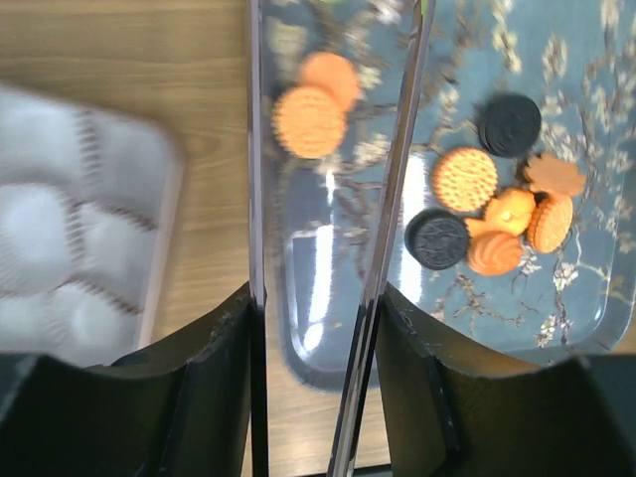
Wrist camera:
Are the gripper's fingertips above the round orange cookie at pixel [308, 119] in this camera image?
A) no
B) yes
A)
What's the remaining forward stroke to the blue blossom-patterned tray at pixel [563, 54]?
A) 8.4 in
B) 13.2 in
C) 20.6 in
A)
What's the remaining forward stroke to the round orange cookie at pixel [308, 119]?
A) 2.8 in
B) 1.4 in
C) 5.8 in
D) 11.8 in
C)
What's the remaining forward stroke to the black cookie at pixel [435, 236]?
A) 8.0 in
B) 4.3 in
B)
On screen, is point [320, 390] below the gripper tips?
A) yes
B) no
A)
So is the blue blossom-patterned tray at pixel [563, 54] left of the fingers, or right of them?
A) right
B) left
A)
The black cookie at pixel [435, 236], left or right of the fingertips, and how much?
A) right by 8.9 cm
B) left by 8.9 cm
A)
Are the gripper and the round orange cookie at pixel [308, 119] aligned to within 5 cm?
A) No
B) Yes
B)
